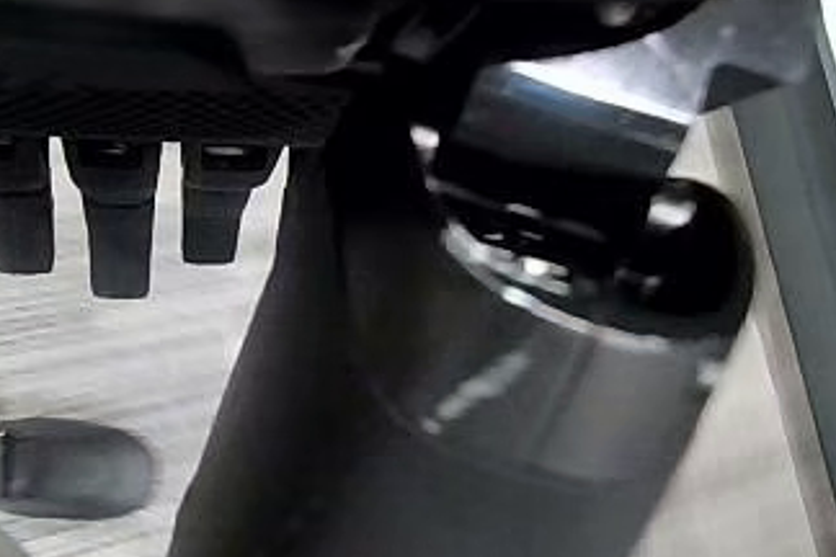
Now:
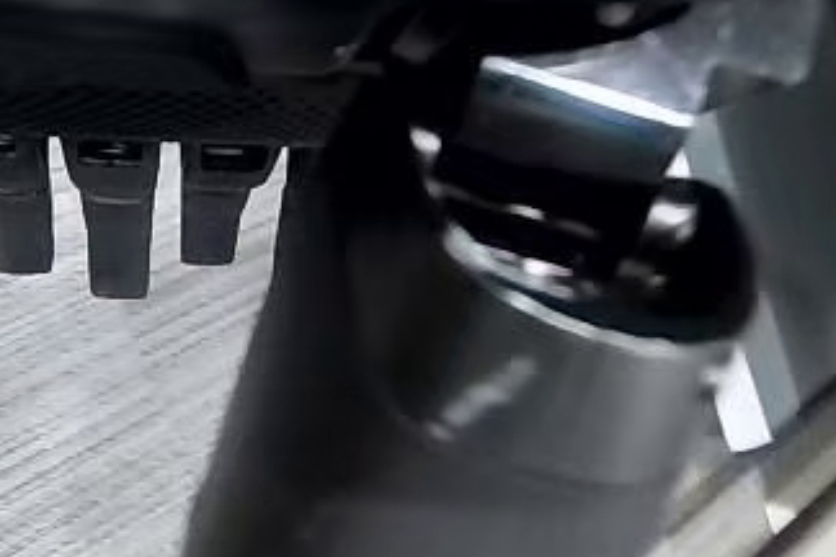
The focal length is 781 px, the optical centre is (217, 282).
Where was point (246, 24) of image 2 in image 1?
on the gripper
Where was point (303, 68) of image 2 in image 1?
on the gripper
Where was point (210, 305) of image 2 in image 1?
out of view
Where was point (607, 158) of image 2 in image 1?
on the gripper
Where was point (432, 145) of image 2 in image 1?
on the gripper
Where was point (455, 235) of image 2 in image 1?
on the gripper
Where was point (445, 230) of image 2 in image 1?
on the gripper
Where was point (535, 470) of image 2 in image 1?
on the gripper
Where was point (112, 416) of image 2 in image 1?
out of view
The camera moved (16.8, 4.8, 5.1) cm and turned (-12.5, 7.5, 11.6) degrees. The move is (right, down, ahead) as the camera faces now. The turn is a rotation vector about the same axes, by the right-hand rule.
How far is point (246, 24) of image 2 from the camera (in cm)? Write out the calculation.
In image 1: it moves with the camera, so can't triangulate
Depth ≈ 6.0 cm
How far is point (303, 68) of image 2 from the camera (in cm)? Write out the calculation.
In image 1: it moves with the camera, so can't triangulate
Depth ≈ 6.8 cm
